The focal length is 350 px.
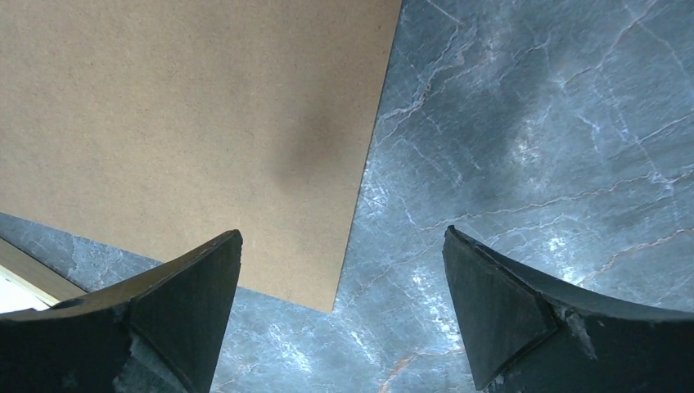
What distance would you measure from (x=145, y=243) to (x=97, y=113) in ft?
0.280

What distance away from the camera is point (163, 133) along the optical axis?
0.172 m

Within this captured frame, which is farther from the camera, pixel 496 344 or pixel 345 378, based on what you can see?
pixel 345 378

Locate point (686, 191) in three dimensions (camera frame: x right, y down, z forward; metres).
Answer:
(0.127, -0.002, 0.131)

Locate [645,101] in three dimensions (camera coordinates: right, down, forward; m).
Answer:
(0.101, -0.033, 0.119)

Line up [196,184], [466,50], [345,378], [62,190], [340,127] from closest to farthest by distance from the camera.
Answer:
[466,50]
[340,127]
[196,184]
[62,190]
[345,378]

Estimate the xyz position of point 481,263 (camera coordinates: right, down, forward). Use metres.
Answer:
(0.041, 0.020, 0.107)

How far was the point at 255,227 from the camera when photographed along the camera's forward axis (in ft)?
0.629

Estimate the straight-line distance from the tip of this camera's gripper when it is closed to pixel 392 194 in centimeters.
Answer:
3.2

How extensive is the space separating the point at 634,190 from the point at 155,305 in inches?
6.58

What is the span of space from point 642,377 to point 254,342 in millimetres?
243

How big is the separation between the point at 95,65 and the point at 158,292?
5.24 inches

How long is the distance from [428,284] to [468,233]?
0.129ft

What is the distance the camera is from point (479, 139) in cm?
13.8

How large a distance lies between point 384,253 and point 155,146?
0.418 feet

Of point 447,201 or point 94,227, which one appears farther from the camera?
point 94,227

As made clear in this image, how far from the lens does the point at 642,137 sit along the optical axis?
125mm

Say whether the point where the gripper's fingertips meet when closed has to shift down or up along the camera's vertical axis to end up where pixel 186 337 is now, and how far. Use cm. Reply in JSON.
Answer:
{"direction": "down", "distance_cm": 2.2}

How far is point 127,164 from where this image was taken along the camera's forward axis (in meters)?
0.188

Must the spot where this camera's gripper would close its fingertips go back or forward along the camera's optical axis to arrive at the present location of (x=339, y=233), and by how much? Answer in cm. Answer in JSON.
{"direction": "forward", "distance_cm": 3.1}

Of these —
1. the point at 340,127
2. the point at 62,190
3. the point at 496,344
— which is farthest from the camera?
the point at 62,190

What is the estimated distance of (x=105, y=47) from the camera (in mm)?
154

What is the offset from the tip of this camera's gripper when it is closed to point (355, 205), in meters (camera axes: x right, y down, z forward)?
(0.007, -0.013, 0.020)

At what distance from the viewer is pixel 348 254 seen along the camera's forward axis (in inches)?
7.36

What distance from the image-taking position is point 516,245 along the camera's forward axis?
0.526 ft

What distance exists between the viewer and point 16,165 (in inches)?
8.29

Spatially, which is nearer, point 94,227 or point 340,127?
point 340,127
